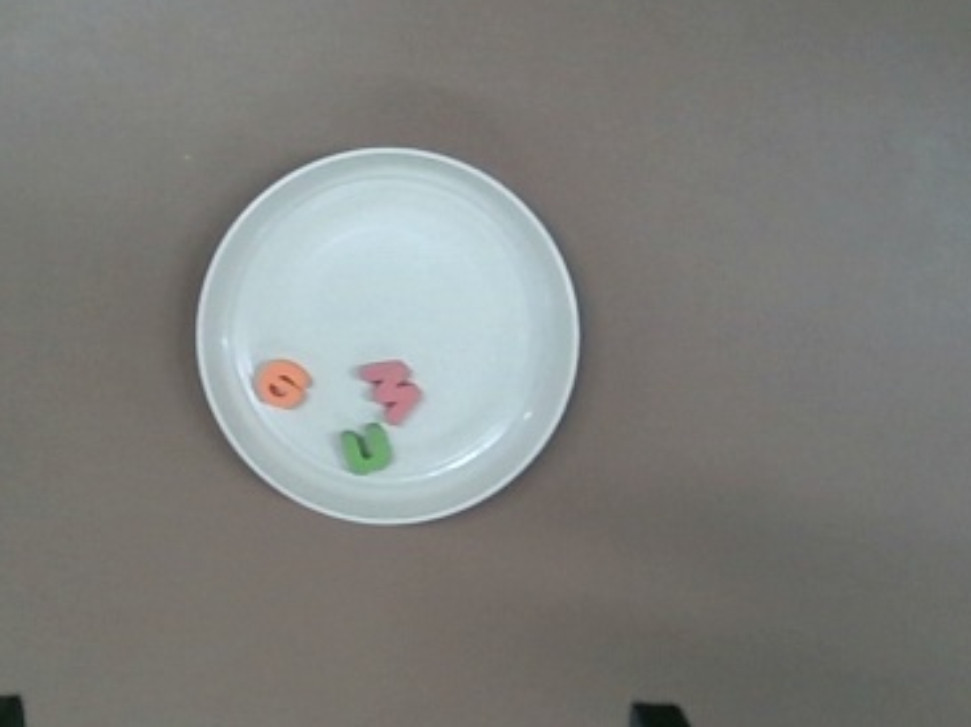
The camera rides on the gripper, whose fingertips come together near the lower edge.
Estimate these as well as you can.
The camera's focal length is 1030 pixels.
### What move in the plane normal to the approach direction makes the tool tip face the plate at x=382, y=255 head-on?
Right: 0.3cm and up: 6.7cm.

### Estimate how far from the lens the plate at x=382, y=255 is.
54.4cm.

